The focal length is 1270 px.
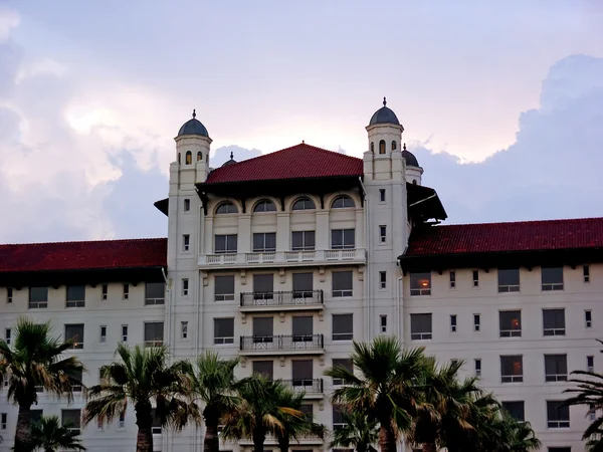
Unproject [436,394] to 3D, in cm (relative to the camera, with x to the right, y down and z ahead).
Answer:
(638, 795, 5994)

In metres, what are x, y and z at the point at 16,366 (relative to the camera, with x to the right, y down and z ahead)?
(-13.62, 6.70, 60.66)

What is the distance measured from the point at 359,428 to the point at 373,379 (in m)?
10.7

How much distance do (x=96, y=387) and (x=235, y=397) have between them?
668cm

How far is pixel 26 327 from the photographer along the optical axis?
6084cm

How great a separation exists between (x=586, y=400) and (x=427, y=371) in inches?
551

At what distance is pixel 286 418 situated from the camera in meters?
63.8

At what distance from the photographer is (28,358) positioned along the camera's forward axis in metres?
60.7

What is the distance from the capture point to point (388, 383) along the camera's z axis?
57750 mm

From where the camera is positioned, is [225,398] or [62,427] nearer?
[225,398]

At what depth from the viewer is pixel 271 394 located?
63.8 metres

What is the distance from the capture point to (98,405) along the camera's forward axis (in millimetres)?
58781

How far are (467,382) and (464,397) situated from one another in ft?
10.8

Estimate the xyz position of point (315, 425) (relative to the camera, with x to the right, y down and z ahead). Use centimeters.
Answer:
(74, 1092, 6950)

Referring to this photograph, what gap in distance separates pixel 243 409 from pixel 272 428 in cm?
209

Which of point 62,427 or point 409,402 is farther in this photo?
point 62,427

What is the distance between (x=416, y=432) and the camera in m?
60.3

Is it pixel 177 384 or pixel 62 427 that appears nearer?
pixel 177 384

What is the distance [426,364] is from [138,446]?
14147 mm

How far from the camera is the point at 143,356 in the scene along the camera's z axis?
5938 centimetres

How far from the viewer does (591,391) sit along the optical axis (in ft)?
233
